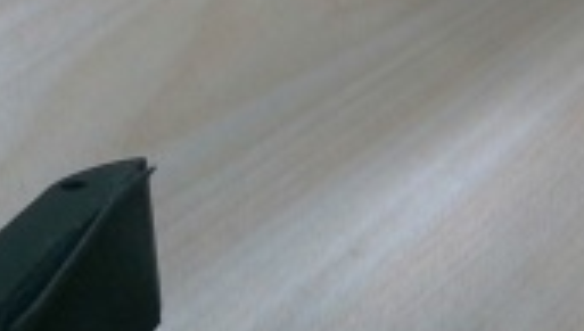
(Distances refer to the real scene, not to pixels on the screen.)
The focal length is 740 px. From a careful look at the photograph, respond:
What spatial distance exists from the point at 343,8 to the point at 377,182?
0.158 ft

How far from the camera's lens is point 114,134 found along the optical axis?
0.157m

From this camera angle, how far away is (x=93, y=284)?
0.083 m

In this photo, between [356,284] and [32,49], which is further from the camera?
[32,49]

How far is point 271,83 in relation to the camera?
6.41 inches

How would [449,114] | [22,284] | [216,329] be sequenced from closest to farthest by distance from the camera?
[22,284], [216,329], [449,114]

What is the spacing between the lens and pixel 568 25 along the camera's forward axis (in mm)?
170

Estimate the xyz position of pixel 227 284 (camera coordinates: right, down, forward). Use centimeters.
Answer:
(-1.1, 2.2, 13.8)

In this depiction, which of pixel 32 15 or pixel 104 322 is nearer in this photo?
pixel 104 322

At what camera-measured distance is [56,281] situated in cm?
7.5

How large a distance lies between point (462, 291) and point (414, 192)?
2.3 cm

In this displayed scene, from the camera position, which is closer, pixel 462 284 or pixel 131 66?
pixel 462 284

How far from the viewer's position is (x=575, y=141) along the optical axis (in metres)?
0.153

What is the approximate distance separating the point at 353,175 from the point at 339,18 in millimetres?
43

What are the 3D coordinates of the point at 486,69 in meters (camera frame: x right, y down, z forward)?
(0.044, -0.022, 0.164)

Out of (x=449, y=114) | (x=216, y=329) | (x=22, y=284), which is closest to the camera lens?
(x=22, y=284)

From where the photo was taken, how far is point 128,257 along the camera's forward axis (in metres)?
0.093

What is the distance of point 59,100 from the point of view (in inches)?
6.37

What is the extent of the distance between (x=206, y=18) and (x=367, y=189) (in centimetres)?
5.7

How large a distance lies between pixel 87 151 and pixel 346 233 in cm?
5.5

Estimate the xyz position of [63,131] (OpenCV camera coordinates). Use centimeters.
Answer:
(-4.6, -0.7, 15.8)

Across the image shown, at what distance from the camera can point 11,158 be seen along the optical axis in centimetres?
15.5
